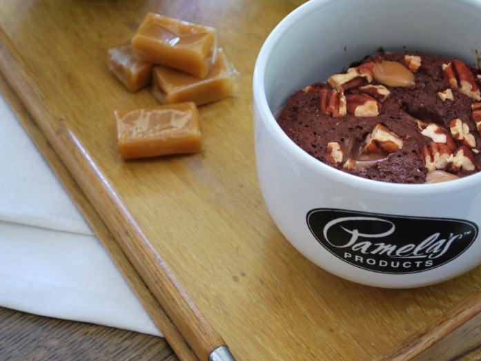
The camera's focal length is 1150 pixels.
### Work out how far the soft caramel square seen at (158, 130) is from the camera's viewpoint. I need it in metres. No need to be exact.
0.40 metres

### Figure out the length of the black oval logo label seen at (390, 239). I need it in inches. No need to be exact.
2 inches

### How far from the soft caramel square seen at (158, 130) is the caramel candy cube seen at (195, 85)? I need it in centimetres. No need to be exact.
3 centimetres

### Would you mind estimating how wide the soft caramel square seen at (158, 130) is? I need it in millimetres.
17 millimetres

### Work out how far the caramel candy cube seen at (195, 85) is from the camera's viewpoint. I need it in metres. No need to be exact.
0.42 metres

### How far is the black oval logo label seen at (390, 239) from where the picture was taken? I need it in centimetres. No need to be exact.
33 centimetres

